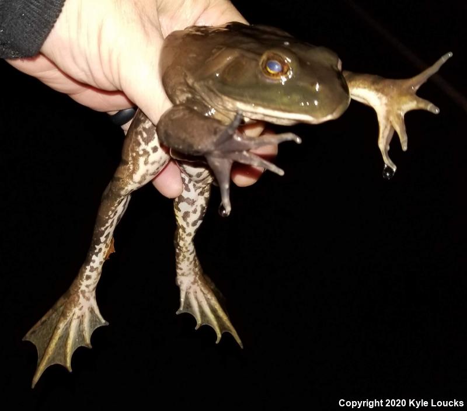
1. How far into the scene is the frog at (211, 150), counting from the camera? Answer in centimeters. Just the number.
35.7
